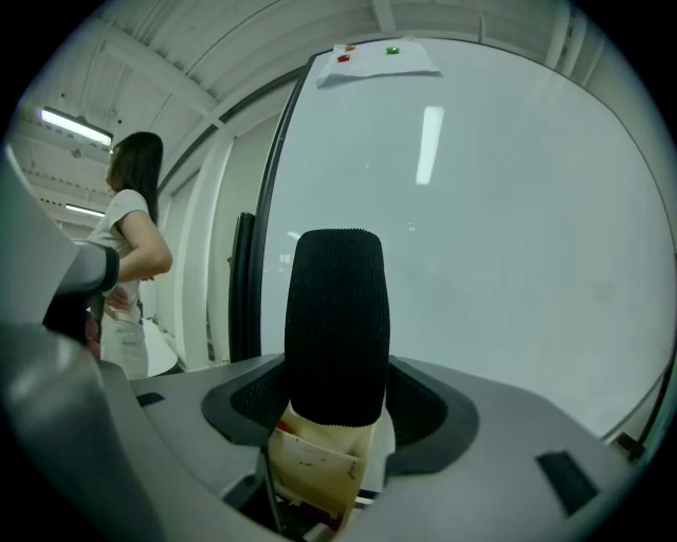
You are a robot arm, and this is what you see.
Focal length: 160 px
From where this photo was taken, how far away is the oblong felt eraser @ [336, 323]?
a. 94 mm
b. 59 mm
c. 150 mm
a.
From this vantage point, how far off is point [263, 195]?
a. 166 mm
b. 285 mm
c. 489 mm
a.
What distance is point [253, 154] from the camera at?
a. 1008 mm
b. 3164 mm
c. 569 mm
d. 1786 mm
a.
